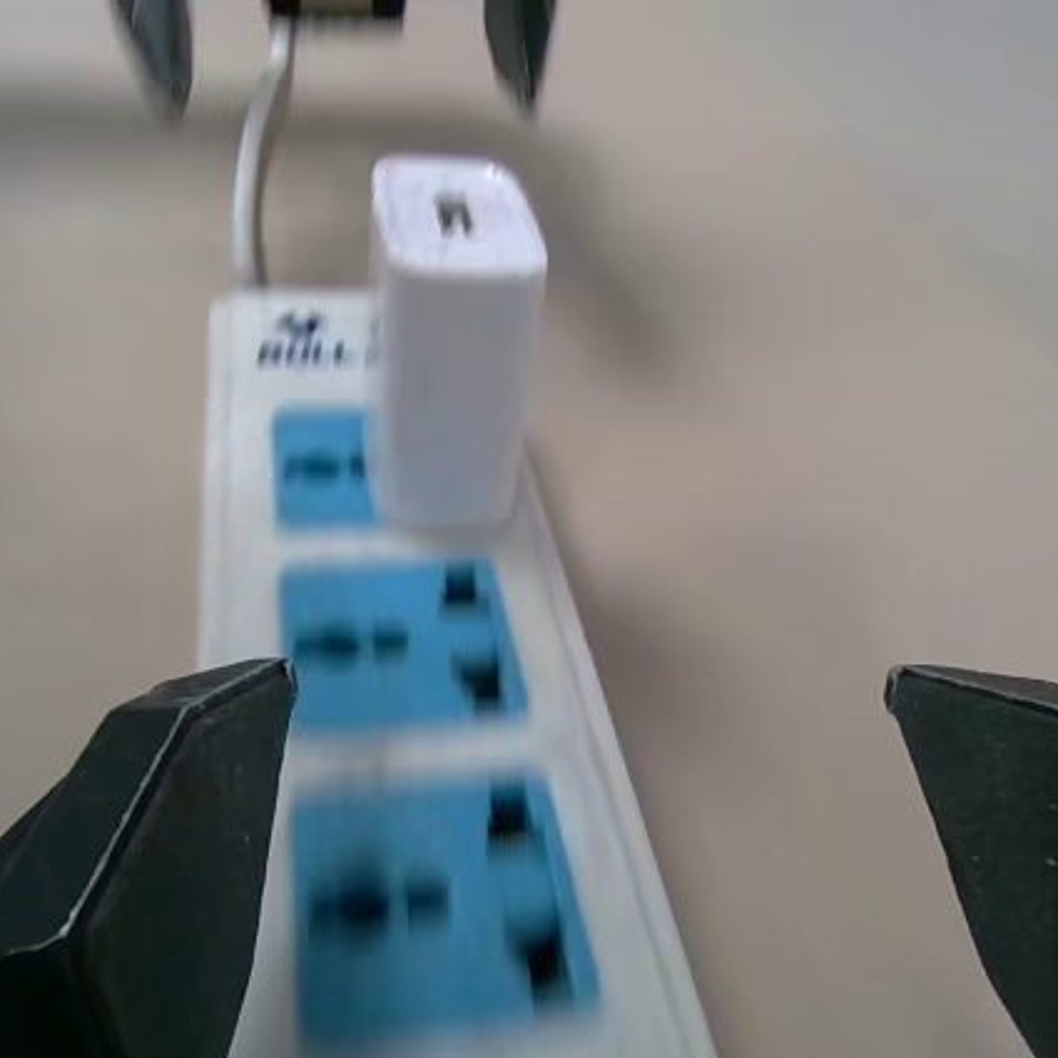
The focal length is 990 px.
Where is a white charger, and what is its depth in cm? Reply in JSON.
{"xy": [459, 247], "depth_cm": 15.1}
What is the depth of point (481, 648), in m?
0.161
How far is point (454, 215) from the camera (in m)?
0.158
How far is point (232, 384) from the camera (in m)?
0.195
